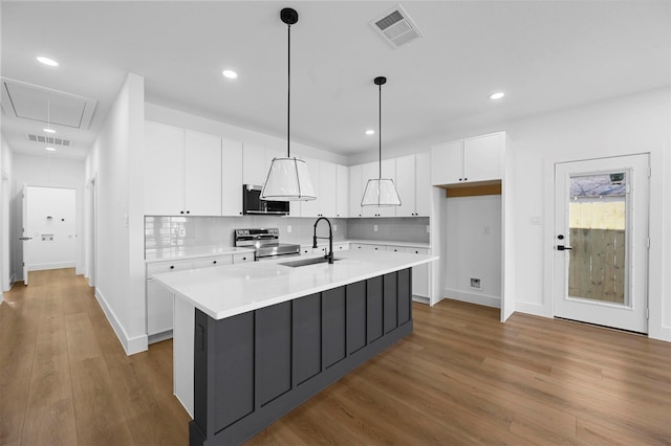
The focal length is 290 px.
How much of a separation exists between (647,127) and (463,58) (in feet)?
7.99

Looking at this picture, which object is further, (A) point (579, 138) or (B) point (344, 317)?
(A) point (579, 138)

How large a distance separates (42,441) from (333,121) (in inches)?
161

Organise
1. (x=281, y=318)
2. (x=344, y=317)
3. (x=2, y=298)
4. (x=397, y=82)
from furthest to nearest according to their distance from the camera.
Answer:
(x=2, y=298) → (x=397, y=82) → (x=344, y=317) → (x=281, y=318)

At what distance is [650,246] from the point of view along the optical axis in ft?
10.3

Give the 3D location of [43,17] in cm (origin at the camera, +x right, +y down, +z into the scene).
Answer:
(-205, -144, 200)

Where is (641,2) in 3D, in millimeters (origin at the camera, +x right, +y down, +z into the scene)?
(2009, -1450, 1880)

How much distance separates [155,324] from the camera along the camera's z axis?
2998 mm

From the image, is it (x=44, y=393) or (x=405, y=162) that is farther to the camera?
(x=405, y=162)

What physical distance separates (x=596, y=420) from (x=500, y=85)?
9.85ft

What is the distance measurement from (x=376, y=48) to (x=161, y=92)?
95.4 inches

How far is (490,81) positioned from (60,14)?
11.9 ft

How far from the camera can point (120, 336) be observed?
312 centimetres

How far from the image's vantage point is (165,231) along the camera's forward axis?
370 cm

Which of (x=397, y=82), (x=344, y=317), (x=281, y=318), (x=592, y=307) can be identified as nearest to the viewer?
(x=281, y=318)

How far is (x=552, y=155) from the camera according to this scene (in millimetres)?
3766

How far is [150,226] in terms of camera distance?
3586mm

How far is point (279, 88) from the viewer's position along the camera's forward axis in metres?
3.09

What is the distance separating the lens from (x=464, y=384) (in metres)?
2.30

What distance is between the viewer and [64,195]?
7445 mm

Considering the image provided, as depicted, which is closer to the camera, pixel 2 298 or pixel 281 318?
pixel 281 318

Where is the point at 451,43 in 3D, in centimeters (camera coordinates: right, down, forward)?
(94, -145, 231)

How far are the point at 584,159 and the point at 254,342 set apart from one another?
169 inches
